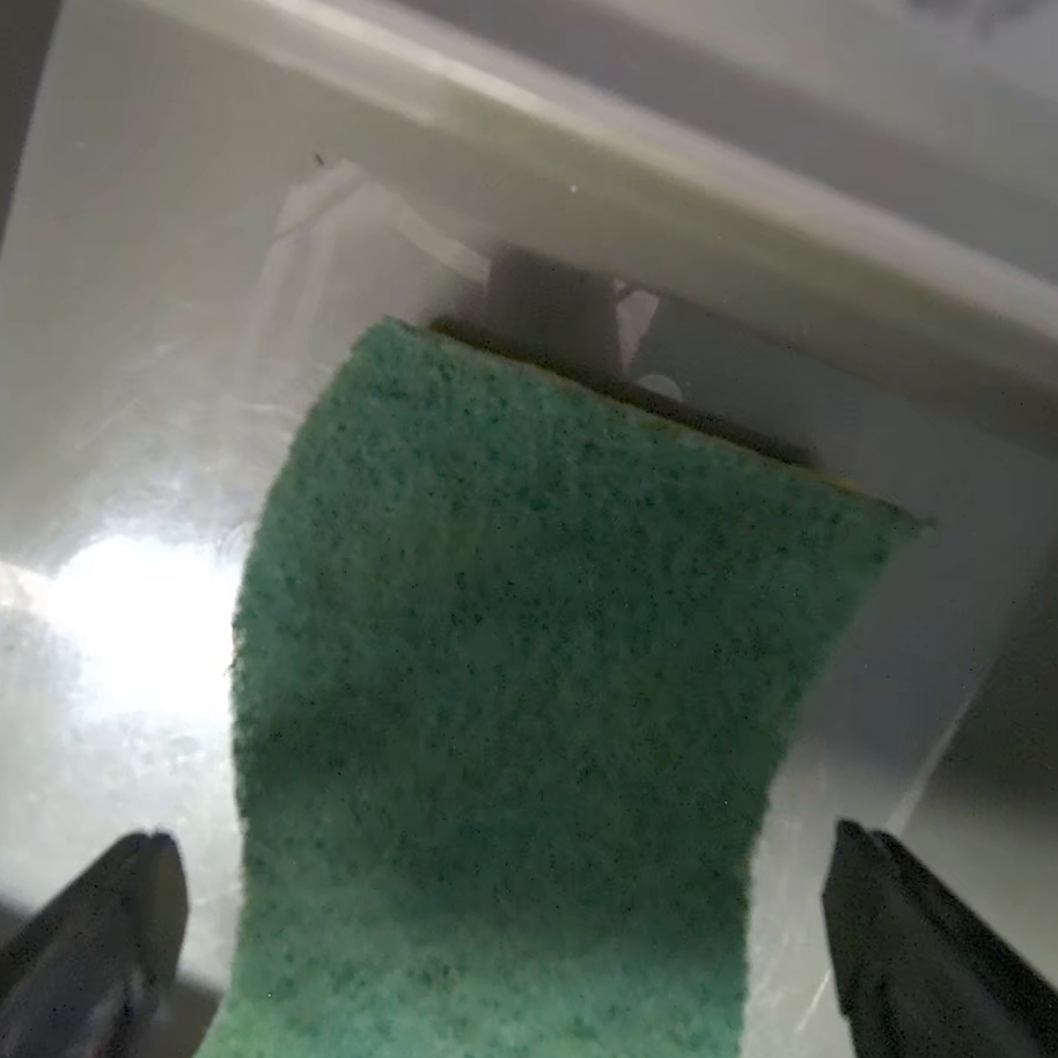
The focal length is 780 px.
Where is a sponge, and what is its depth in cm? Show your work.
Position in the image: (549, 597)
Endpoints: (236, 720), (746, 891)
Size in the image = sqrt((746 - 236)**2 + (891 - 720)**2) = 538 px
Actual size ~ 6.5 cm
Distance = focal length * actual size / size in the image = 780 * 6.5 / 538 = 9.4 cm
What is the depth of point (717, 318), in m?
0.104
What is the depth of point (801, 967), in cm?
11.8
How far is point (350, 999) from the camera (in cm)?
9.8
